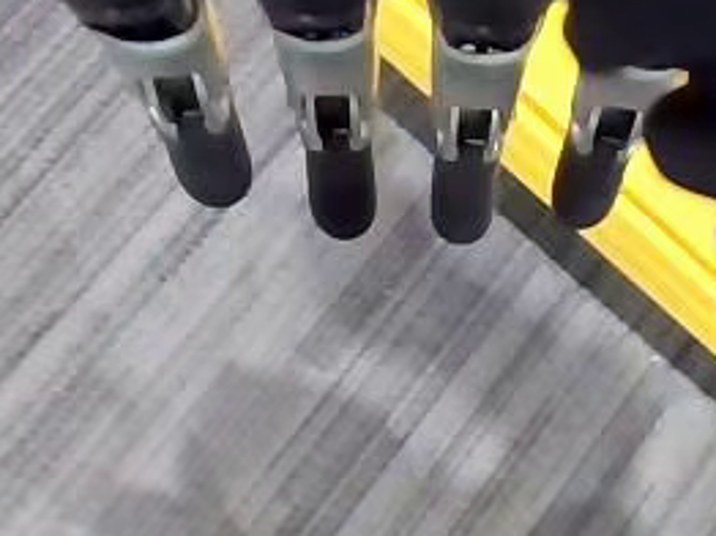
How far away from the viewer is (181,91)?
0.488 feet

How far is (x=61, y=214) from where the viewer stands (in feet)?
2.016

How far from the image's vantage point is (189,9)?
12.2 cm

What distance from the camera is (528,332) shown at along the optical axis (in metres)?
0.637

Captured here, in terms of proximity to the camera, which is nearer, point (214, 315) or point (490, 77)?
point (490, 77)

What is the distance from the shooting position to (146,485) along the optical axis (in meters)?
0.593

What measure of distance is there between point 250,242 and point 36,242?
139 mm

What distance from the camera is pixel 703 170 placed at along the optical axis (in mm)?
69

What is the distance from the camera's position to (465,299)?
635mm

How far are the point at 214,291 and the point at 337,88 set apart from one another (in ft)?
1.534

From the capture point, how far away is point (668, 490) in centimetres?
63.0

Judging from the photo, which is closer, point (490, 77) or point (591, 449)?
point (490, 77)

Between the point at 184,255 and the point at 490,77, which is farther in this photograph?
the point at 184,255

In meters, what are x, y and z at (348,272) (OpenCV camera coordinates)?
(-0.006, 0.004, 0.630)

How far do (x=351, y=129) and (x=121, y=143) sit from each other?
0.485 metres

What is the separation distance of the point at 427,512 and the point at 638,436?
0.175 metres

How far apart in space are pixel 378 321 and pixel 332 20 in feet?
1.609

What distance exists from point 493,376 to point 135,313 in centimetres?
25.8

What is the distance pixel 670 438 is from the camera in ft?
2.085

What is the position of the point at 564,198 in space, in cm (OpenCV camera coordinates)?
(4.3, -1.4, 17.8)

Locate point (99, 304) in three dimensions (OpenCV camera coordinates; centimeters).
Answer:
(-17.4, 2.8, 60.7)
